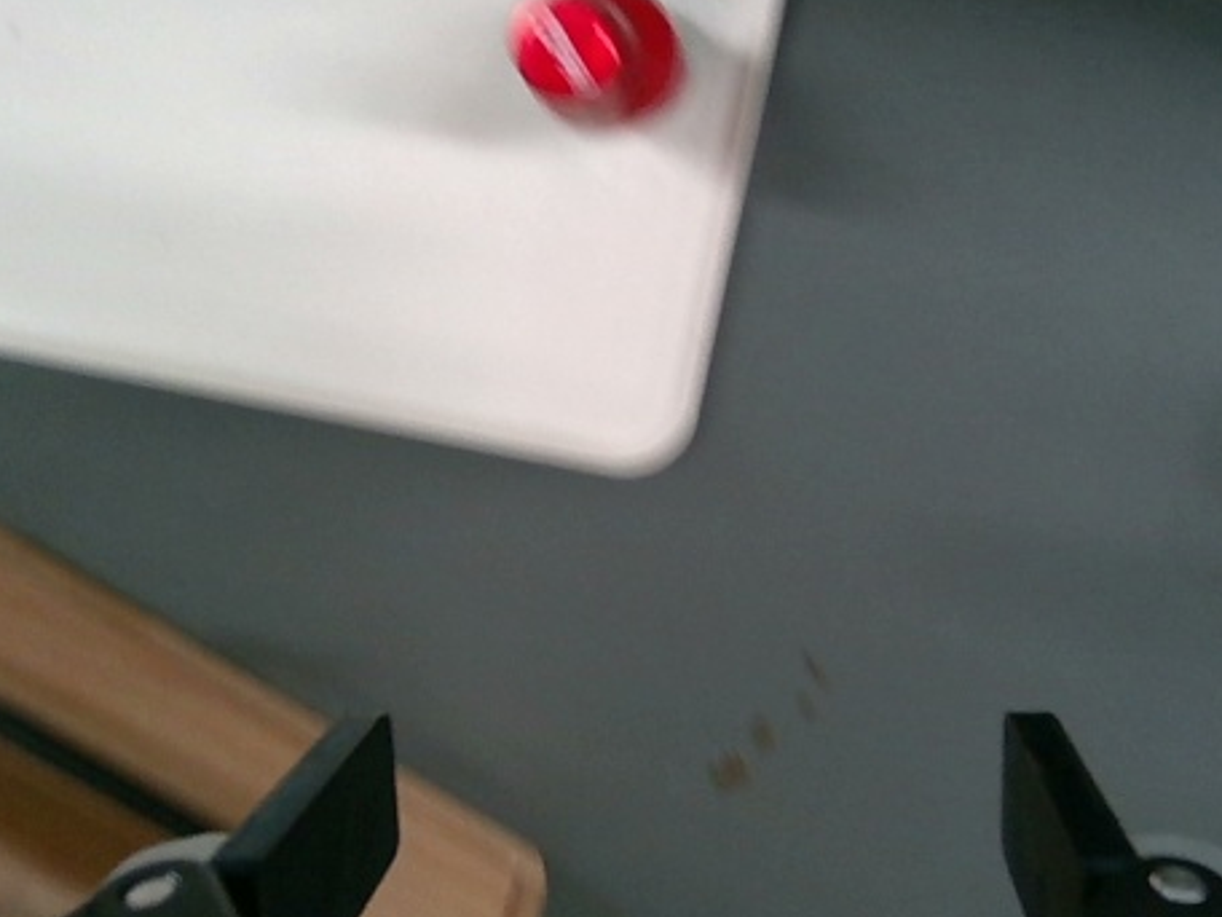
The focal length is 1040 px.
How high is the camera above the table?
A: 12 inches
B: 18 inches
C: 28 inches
B
